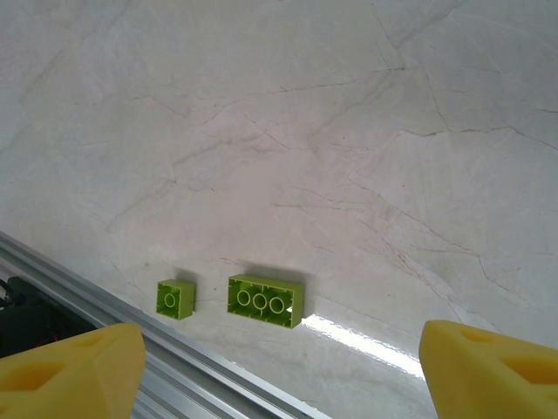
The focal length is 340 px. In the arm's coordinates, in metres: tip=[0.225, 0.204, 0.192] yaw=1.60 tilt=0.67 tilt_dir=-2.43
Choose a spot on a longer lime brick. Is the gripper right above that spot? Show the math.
Longer lime brick: at (265, 301)
Going straight down, the gripper lands at: (388, 265)
Gap right in the image ≈ -0.101 m
Gap up in the image ≈ -0.034 m
Image right, in the arm's axes = (cos(yaw), sin(yaw)) = (cos(1.60), sin(1.60)) = (-0.029, 1.000)
Image up, in the arm's axes = (-sin(yaw), cos(yaw)) = (-1.000, -0.029)
Move = gap right × image right + gap up × image up = -0.101 × (-0.029, 1.000) + (-0.034) × (-1.000, -0.029) = (0.037, -0.100) m
Target = tip + move = (0.225, 0.204) + (0.037, -0.100) = (0.262, 0.104) m
Distance to move = √(0.037² + (-0.100)²) = 0.107 m
Lined up (within 0.02 m)? 0.107 ≥ 0.02, so no
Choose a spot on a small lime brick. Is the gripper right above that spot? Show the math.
Small lime brick: at (175, 298)
Going straight down, the gripper lands at: (388, 265)
Gap right in the image ≈ -0.195 m
Gap up in the image ≈ -0.038 m
Image right, in the arm's axes = (cos(yaw), sin(yaw)) = (cos(1.60), sin(1.60)) = (-0.029, 1.000)
Image up, in the arm's axes = (-sin(yaw), cos(yaw)) = (-1.000, -0.029)
Move = gap right × image right + gap up × image up = -0.195 × (-0.029, 1.000) + (-0.038) × (-1.000, -0.029) = (0.044, -0.194) m
Target = tip + move = (0.225, 0.204) + (0.044, -0.194) = (0.269, 0.010) m
Distance to move = √(0.044² + (-0.194)²) = 0.199 m
Lined up (within 0.02 m)? 0.199 ≥ 0.02, so no
